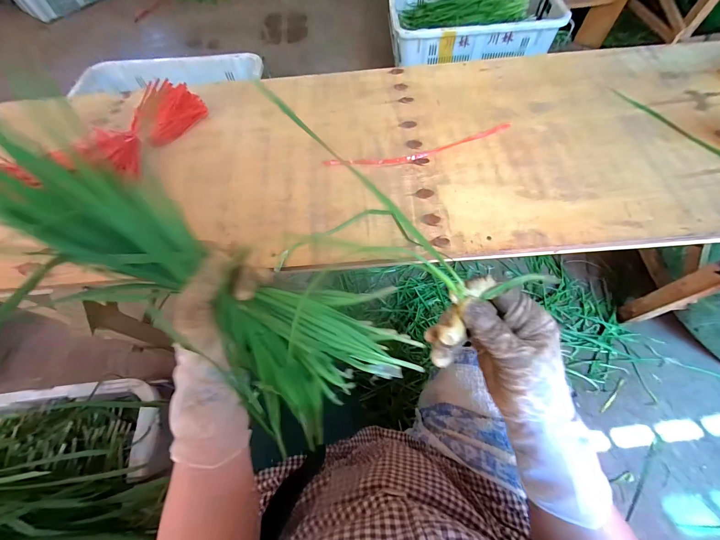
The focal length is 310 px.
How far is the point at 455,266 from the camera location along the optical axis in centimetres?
108.5

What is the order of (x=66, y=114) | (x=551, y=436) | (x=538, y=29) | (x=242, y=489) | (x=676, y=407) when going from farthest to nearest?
(x=538, y=29), (x=676, y=407), (x=66, y=114), (x=242, y=489), (x=551, y=436)

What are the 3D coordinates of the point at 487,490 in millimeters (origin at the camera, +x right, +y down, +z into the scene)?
(169, 292, 405)

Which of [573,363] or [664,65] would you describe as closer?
[664,65]

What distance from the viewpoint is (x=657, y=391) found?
0.883 m

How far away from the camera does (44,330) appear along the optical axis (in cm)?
105.1

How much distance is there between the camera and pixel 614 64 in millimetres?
599

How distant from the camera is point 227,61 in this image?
3.914ft

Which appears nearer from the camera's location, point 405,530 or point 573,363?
point 405,530

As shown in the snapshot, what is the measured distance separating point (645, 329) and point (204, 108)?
4.320ft

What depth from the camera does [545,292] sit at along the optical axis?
1017 millimetres

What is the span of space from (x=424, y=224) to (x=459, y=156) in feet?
0.492

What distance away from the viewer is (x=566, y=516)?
0.237 m

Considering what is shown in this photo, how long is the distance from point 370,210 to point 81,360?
45.46 inches

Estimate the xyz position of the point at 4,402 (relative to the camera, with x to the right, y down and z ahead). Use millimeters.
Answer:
(-713, 265, 613)

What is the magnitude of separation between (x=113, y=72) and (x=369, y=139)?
1332 millimetres

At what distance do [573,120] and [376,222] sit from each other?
1.299 ft

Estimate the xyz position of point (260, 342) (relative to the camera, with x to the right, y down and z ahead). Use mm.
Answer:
(-92, 67, 282)

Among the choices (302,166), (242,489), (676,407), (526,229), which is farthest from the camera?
(676,407)

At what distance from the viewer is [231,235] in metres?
0.447

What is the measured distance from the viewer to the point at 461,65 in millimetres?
625

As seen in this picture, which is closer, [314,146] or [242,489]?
[242,489]

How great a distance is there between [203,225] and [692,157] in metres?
0.759
